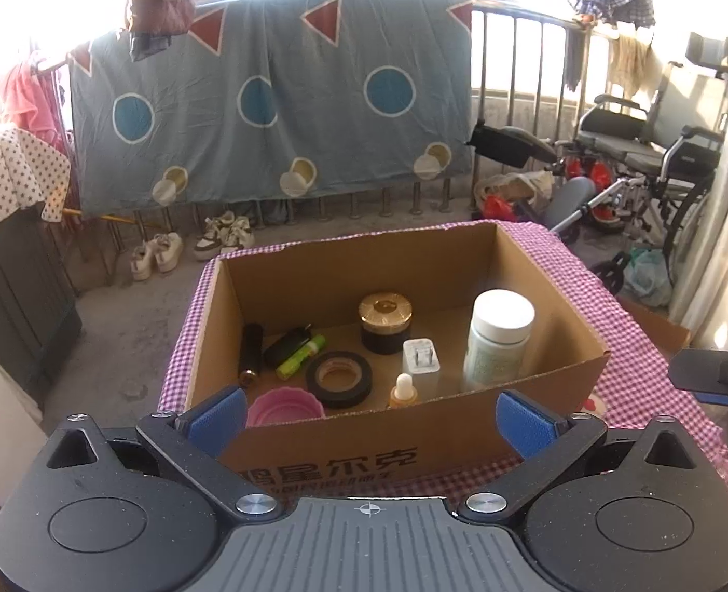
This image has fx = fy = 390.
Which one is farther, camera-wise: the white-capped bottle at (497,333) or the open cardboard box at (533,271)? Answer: the open cardboard box
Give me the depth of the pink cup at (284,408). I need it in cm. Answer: 34cm
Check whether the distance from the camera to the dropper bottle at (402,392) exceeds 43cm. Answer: nope
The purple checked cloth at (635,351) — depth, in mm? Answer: 380mm
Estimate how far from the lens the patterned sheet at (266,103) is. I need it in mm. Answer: 1335mm
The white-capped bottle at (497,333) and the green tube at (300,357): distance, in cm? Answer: 20cm
